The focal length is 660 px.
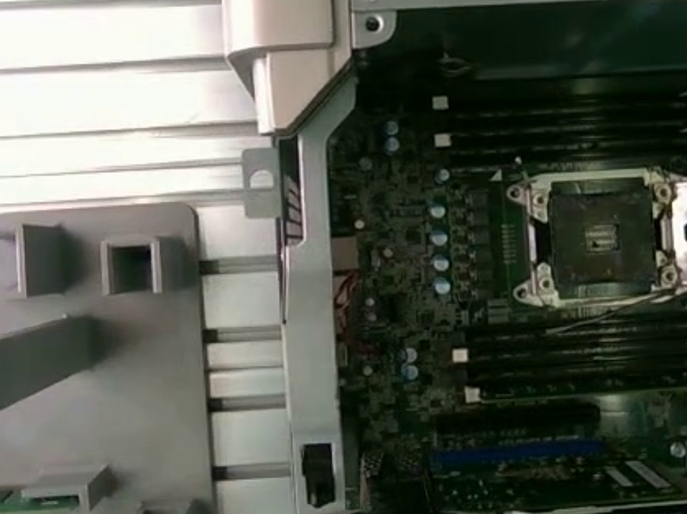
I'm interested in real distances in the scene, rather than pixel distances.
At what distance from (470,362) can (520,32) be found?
179mm

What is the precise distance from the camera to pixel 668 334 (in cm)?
35.8

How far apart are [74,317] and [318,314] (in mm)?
210

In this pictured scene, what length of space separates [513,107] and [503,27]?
118mm

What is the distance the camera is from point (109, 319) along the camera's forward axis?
14.81 inches

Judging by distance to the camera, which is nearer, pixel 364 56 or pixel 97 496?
pixel 364 56

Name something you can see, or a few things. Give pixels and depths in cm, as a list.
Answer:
- socket [597,240]: 35.8 cm

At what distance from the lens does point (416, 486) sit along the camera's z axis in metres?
0.351

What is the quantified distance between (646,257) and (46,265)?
0.330 m

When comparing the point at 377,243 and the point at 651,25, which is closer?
the point at 651,25

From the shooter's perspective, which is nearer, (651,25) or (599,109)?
(651,25)

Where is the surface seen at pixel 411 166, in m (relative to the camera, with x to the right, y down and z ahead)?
(0.038, -0.050, 0.358)

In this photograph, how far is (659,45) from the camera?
302mm

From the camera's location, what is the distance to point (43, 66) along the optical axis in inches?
14.87

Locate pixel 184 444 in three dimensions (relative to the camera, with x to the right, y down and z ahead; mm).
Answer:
(-90, 106, 378)

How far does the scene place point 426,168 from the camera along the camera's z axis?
358mm

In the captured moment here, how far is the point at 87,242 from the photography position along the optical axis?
37.6 cm

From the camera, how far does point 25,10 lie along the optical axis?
37.7 cm
